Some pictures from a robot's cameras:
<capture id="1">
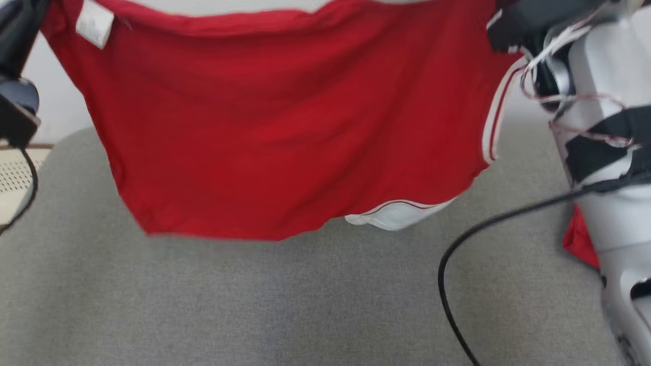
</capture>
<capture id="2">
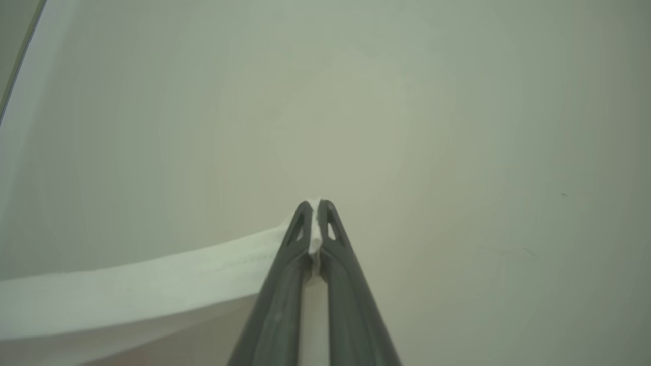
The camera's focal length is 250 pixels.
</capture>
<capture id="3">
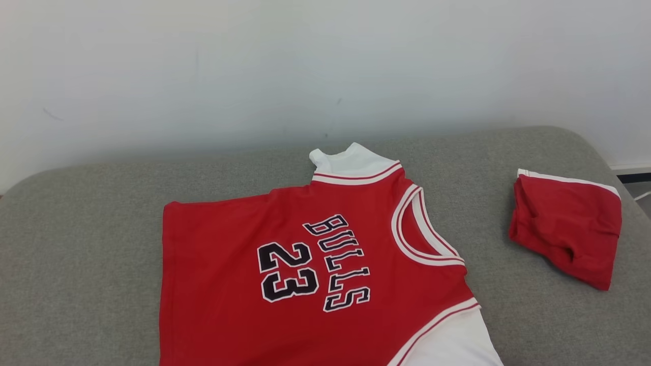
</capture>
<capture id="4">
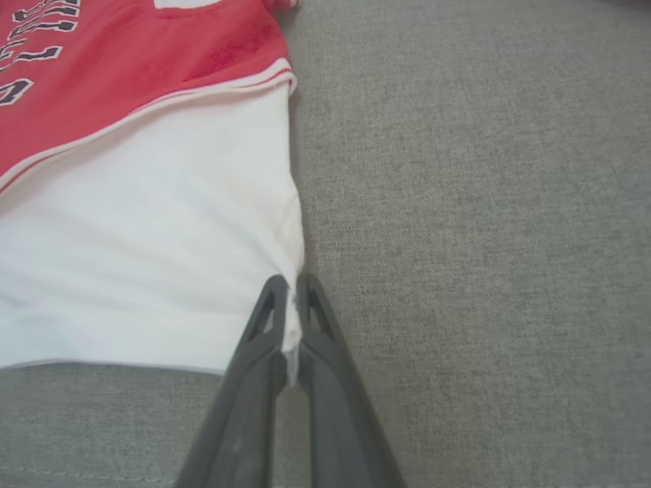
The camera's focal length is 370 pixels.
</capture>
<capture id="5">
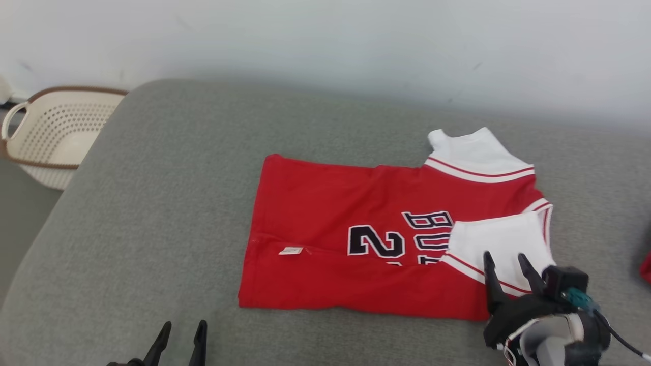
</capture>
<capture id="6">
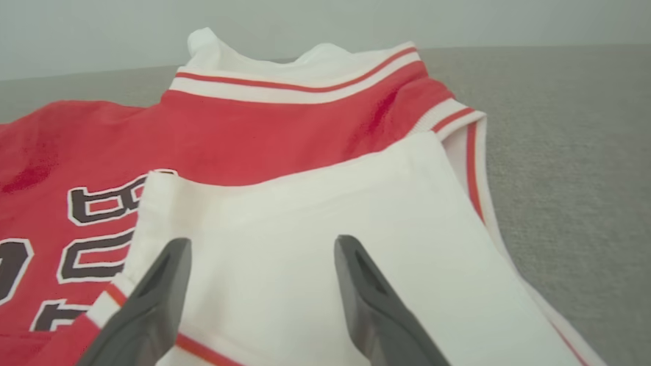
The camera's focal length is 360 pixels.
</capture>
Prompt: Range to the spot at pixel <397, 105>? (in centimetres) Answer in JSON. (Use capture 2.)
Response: {"estimate_cm": 36.0}

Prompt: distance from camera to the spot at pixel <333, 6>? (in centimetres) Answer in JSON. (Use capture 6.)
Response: {"estimate_cm": 41.4}

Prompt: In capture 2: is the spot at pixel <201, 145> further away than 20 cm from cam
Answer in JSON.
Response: {"estimate": true}

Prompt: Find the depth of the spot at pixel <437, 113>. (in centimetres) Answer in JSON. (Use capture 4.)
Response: {"estimate_cm": 13.7}

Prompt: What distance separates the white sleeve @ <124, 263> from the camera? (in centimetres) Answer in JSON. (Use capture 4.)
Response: {"estimate_cm": 12.3}

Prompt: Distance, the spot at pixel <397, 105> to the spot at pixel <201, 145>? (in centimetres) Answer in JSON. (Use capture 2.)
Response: {"estimate_cm": 29.9}

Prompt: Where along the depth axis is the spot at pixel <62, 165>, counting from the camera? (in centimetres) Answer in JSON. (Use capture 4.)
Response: {"estimate_cm": 14.2}

